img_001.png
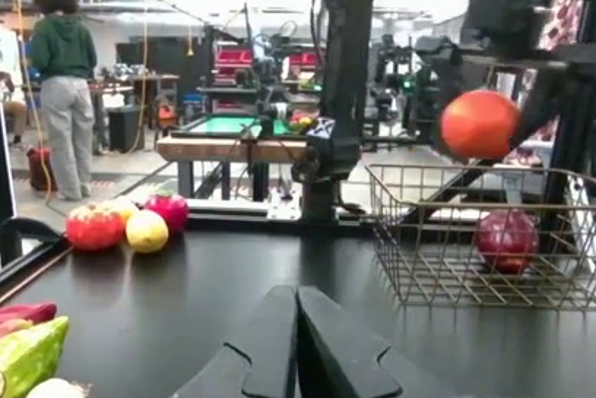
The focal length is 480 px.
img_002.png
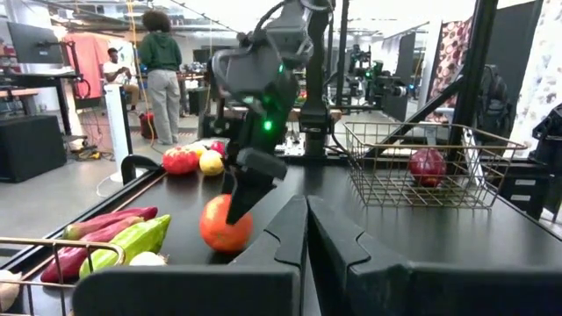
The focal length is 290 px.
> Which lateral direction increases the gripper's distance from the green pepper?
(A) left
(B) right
B
